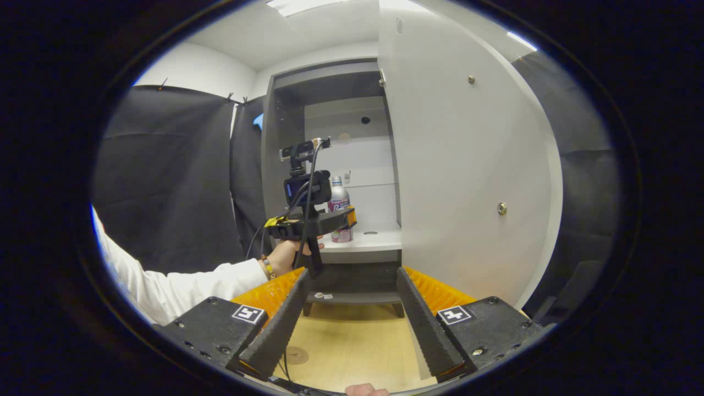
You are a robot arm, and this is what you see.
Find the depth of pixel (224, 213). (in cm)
Approx. 92.7 cm.
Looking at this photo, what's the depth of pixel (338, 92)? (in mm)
Approx. 564 mm.
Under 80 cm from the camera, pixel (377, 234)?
Yes.
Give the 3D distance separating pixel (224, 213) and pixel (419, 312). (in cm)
Approx. 121.9 cm.
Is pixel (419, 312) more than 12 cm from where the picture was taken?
No.
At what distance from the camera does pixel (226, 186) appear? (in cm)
Approx. 95.3 cm.
